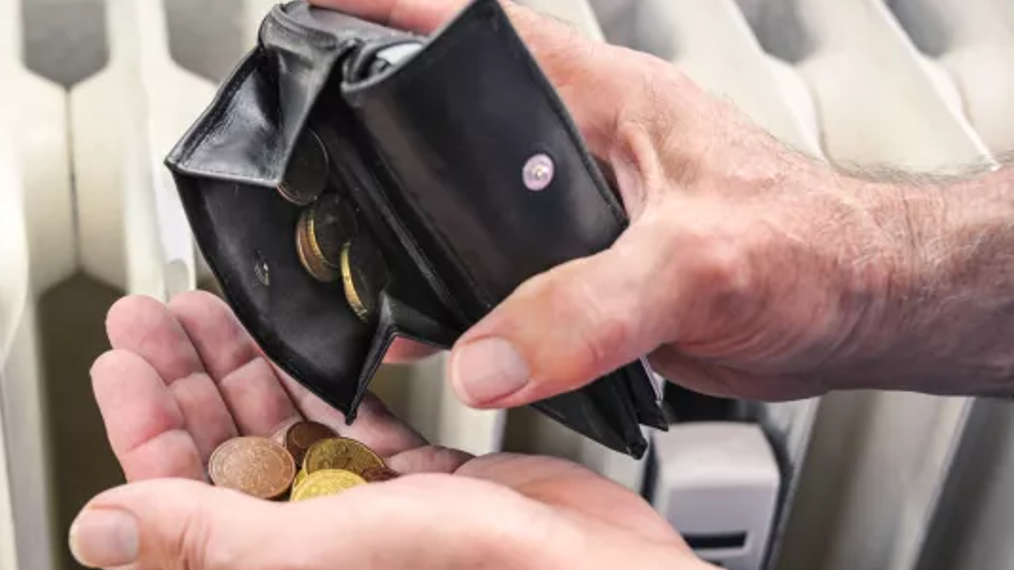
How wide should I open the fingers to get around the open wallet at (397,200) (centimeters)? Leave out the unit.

9.1

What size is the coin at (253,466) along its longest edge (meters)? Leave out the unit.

0.021

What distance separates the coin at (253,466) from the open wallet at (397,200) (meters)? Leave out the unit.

0.086

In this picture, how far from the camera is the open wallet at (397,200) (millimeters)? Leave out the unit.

458

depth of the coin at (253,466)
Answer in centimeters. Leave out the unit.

51.1

